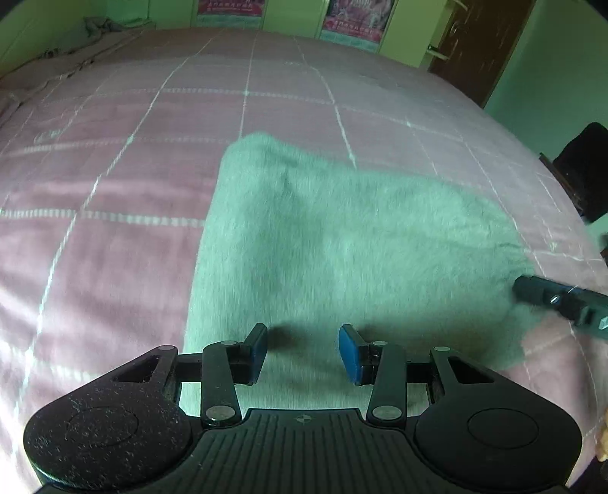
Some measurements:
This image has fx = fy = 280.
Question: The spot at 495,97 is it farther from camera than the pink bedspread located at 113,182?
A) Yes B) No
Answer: A) Yes

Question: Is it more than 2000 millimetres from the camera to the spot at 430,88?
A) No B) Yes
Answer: A) No

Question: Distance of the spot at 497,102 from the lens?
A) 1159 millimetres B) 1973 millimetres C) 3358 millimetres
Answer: B) 1973 millimetres

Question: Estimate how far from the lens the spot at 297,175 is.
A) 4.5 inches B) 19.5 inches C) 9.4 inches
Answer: C) 9.4 inches

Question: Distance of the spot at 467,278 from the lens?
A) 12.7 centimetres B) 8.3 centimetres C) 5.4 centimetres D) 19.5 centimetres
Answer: D) 19.5 centimetres

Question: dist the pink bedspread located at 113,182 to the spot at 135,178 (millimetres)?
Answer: 26 millimetres.

